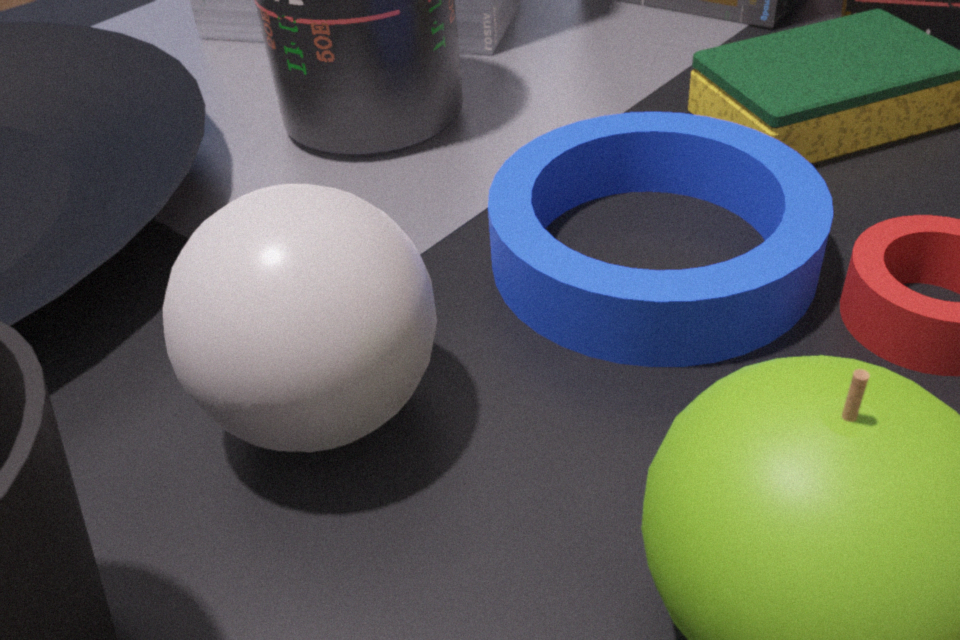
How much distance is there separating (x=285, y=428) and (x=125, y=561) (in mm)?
53

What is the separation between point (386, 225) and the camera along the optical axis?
0.713 ft

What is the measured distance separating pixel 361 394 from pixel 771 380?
90 millimetres

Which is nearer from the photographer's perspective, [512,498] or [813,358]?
[813,358]

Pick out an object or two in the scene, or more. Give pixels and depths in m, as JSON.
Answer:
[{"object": "sponge", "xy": [832, 84], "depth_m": 0.319}]

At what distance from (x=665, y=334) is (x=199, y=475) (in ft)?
0.422

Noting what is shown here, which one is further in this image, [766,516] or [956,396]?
[956,396]

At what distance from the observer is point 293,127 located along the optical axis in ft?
1.153

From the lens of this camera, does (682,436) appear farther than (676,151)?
No

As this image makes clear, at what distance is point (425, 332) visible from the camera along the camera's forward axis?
218 millimetres

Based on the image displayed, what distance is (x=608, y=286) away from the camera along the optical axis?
0.245 metres

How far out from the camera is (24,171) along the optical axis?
13.84 inches

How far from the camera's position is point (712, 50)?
1.132 feet

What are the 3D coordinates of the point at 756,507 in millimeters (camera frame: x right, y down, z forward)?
(46, 31, 151)

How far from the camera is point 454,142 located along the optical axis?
0.355 m

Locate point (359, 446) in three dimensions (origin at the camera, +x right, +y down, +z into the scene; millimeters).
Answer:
(-32, 33, 240)

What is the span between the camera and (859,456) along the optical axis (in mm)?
150

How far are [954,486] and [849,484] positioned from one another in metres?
0.018
